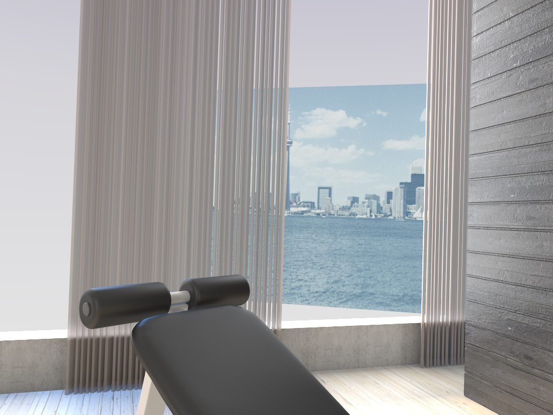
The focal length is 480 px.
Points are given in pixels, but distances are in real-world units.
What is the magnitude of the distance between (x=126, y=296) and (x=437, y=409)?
6.18 ft

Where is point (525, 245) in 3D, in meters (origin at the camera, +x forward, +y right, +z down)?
(2.16, 1.12, 0.17)

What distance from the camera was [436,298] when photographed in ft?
9.87

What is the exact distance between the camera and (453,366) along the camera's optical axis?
303 centimetres

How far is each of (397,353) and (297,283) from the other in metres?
29.5

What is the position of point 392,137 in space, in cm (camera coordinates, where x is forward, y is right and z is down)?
(3115, 757, -455)

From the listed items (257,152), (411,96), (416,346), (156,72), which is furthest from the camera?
(411,96)

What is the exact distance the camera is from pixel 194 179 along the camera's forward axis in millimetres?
2557

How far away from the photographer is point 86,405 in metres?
2.24

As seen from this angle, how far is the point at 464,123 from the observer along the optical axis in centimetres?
308

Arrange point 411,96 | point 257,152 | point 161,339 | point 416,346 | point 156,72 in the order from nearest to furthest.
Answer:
point 161,339
point 156,72
point 257,152
point 416,346
point 411,96

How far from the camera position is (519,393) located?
85.2 inches

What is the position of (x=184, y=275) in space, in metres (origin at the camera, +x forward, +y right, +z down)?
(2.54, -0.49, 0.36)

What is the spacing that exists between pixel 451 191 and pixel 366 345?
1.11m

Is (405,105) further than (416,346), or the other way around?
(405,105)

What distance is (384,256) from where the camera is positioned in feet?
102

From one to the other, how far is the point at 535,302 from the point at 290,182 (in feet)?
100

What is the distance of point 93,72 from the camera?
2.41m

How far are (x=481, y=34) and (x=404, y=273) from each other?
29.6 m

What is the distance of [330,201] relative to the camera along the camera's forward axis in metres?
31.9

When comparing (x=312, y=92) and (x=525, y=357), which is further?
(x=312, y=92)

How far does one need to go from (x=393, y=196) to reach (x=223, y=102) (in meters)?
29.5

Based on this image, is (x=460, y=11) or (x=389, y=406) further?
(x=460, y=11)
